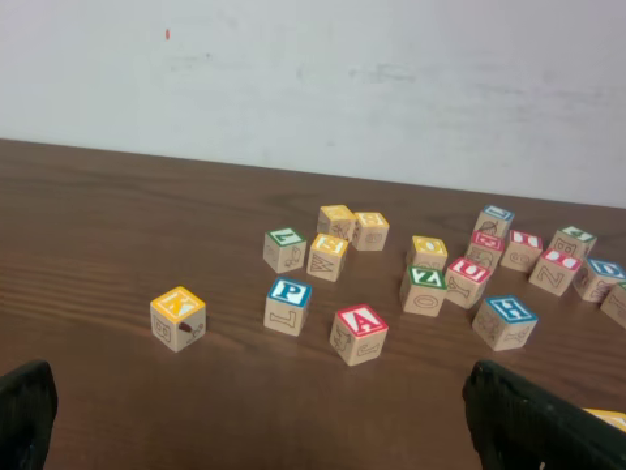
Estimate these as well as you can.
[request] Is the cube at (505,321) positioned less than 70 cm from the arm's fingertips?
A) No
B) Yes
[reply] B)
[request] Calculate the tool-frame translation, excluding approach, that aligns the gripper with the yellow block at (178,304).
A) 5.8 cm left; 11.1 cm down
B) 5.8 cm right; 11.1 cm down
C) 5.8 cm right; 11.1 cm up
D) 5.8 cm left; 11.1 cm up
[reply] A)
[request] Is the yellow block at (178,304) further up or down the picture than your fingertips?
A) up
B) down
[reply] A)
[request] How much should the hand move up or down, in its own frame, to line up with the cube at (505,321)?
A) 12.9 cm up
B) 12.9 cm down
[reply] B)
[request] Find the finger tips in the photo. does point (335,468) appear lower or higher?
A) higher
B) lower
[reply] B)
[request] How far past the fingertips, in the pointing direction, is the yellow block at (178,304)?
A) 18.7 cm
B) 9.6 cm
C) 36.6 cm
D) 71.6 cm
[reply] A)
